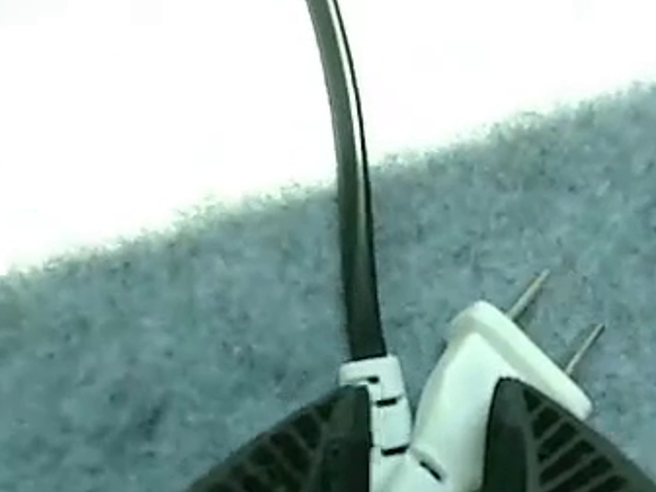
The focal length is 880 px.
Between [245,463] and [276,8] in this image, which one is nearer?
[245,463]

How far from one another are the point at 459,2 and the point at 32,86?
7.3 centimetres

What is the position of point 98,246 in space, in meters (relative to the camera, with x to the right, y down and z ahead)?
(-0.037, 0.000, 0.148)

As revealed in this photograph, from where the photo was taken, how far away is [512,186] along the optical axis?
0.15 metres

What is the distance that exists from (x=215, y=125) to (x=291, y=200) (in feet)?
0.06

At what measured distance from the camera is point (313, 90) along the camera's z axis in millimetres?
152

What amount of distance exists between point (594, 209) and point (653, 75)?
2.8 centimetres

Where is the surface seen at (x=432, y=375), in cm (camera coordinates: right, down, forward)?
(1.7, 2.1, 14.4)

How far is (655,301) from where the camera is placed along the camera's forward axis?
0.15 metres

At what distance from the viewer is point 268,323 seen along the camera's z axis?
147mm

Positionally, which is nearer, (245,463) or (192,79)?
(245,463)

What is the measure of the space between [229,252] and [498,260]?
0.05m

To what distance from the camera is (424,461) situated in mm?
135

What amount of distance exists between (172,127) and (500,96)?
56 millimetres

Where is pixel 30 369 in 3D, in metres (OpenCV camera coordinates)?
(-0.046, 0.020, 0.146)

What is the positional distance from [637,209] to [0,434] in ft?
0.36

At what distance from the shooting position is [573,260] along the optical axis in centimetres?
15.0

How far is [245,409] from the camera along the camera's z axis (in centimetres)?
14.5

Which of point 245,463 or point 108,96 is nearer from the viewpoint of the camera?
point 245,463

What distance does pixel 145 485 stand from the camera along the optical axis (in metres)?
0.14

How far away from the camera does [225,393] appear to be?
14.5cm
